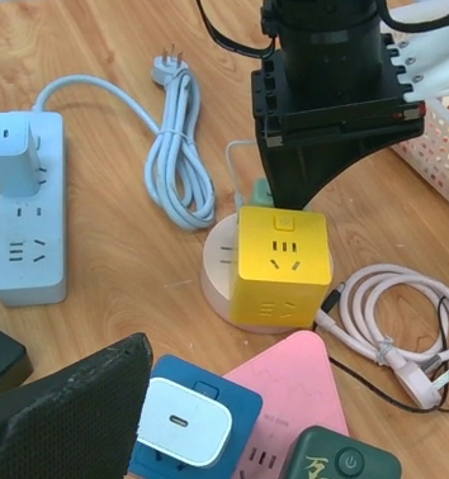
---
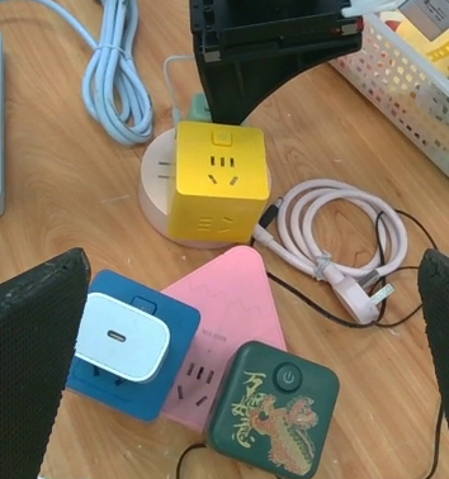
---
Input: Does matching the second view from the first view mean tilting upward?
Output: no
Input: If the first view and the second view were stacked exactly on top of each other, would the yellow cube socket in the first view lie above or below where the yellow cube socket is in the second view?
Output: below
